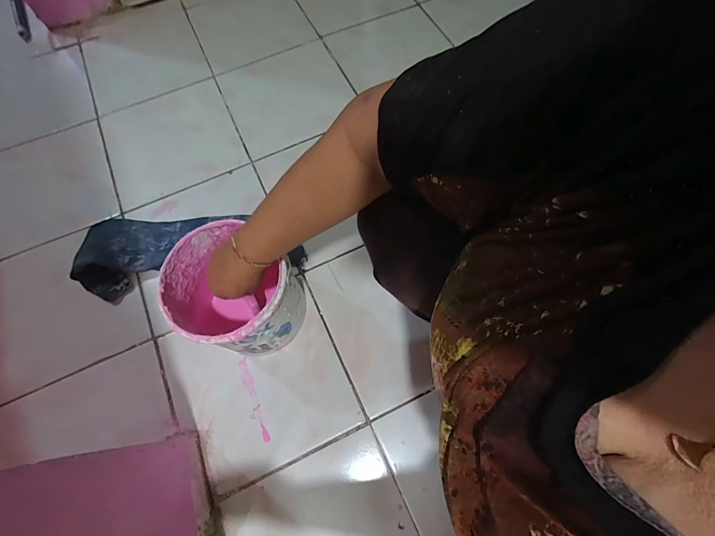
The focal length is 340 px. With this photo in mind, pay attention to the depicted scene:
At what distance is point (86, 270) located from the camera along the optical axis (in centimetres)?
63.4

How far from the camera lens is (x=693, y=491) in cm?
15.3

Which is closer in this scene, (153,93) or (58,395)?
(58,395)

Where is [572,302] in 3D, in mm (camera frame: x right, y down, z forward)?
(119, 19, 190)

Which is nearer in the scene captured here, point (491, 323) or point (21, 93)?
point (491, 323)

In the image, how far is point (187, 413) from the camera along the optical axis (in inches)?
23.28

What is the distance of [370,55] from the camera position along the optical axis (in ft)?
3.093

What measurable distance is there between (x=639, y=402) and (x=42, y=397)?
0.819m

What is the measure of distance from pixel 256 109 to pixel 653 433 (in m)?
0.860

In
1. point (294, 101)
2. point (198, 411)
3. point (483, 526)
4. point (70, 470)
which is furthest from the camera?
point (294, 101)

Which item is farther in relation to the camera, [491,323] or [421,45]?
[421,45]

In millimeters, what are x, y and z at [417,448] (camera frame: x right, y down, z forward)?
(95, 290, 552)

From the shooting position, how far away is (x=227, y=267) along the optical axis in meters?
0.422

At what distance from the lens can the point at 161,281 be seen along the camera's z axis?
487 millimetres

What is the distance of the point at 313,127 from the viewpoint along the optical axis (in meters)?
0.807

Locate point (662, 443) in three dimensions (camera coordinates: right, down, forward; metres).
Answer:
(0.147, 0.085, 0.166)

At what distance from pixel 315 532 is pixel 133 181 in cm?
75.9

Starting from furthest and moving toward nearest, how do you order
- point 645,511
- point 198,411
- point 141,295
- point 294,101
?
point 294,101 > point 141,295 > point 198,411 > point 645,511

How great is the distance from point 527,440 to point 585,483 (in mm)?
31

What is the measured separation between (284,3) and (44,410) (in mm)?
1078

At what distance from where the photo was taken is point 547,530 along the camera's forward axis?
18.0 cm

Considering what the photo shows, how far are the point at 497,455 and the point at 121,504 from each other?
0.395m

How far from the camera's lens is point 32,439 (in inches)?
21.94
